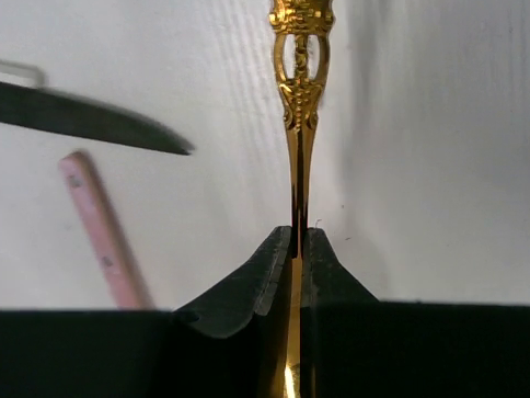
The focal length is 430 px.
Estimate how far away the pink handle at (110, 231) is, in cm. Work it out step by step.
Physical size ≈ 1.8 cm
Edge pixels: (90, 239), (121, 227)
Apparent size = sqrt((121 - 90)^2 + (239 - 227)^2) = 33 px
Depth = focal length * physical size / apparent size = 430 * 1.8 / 33 = 23.5 cm
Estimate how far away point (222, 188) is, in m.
0.196
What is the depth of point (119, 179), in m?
0.205
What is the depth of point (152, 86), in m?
0.176
